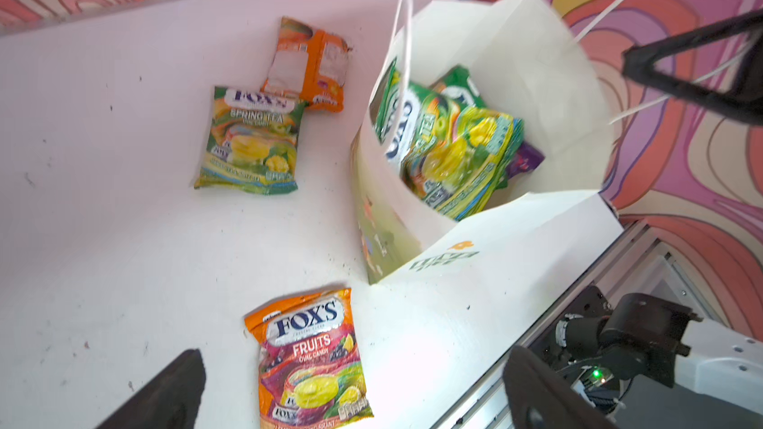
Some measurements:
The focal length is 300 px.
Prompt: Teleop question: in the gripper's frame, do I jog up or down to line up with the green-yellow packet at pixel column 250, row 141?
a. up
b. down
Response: b. down

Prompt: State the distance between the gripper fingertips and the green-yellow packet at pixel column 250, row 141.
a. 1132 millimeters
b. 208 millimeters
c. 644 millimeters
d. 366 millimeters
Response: d. 366 millimeters

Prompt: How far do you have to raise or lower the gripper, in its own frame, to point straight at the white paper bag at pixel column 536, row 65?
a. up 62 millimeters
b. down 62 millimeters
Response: a. up 62 millimeters

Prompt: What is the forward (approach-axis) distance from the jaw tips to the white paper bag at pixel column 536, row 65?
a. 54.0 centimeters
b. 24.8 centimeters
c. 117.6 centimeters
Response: b. 24.8 centimeters

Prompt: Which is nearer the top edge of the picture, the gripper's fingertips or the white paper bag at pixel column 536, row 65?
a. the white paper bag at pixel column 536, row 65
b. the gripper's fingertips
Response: a. the white paper bag at pixel column 536, row 65

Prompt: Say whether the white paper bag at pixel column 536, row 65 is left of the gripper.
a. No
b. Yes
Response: a. No

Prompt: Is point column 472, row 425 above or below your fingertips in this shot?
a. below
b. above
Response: a. below

